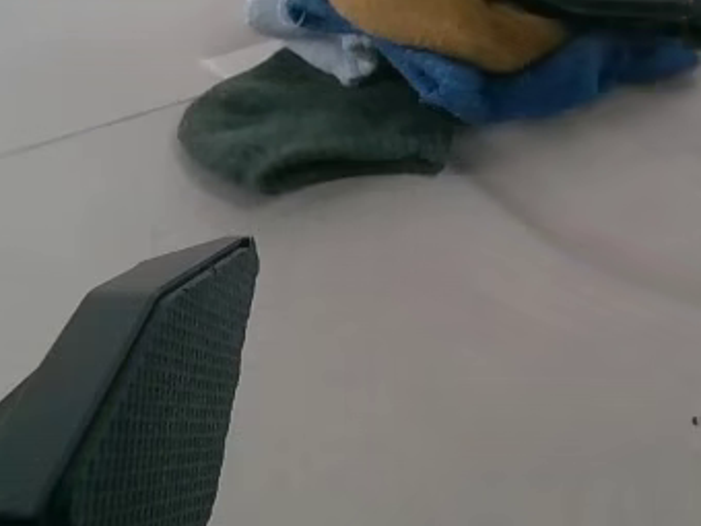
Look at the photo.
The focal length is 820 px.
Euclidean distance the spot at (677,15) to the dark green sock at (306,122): 14 cm
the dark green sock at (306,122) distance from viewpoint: 30 cm
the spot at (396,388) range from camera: 22 cm
